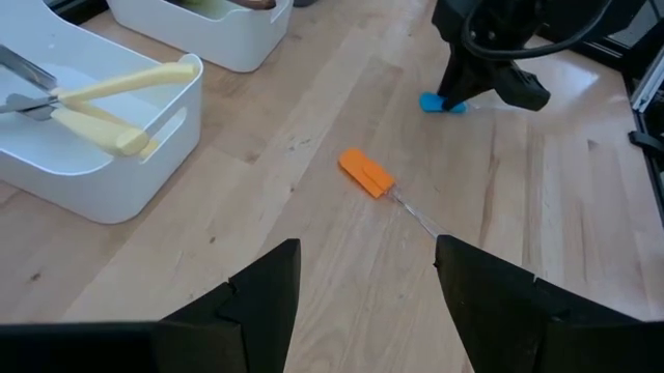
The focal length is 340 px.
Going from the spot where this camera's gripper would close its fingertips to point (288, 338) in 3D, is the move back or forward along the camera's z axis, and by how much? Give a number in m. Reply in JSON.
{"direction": "back", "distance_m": 0.020}

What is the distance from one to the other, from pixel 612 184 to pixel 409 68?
0.305 m

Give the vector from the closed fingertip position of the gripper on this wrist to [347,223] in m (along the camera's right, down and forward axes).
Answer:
(0.001, 0.011, 0.199)

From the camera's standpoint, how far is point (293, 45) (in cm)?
43.5

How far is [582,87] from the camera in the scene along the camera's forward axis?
1.808 ft

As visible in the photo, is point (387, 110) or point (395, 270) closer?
point (395, 270)

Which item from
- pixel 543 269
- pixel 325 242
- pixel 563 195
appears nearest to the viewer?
pixel 325 242

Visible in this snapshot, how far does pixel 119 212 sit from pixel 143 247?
0.102 feet

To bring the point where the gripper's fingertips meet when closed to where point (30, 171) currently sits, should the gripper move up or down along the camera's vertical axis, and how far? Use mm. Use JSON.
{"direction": "up", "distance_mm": 30}

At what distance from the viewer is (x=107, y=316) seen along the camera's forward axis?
0.226m

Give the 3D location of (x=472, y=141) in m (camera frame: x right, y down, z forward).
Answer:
(0.170, -0.060, 0.412)

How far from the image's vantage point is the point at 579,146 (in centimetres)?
45.9

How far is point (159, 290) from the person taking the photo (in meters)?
0.242

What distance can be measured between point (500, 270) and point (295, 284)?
53 mm

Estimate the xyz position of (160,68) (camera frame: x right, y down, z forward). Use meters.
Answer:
(-0.132, -0.092, 0.252)

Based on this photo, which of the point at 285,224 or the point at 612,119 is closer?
the point at 285,224

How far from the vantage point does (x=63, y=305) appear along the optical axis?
0.733 feet

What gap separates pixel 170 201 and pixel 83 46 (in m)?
0.166

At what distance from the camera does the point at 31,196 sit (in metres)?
0.257

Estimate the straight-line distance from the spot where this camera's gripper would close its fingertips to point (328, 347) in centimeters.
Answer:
16.9

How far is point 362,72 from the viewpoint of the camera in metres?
0.438

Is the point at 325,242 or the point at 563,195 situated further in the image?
the point at 563,195

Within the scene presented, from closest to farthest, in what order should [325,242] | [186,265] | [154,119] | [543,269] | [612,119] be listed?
[154,119] < [186,265] < [325,242] < [543,269] < [612,119]

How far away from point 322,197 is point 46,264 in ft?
0.702

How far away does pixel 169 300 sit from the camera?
0.787 feet

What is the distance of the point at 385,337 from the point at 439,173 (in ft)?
0.616

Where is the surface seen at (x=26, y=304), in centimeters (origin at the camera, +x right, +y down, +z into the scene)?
(-20.3, 7.5, 21.9)
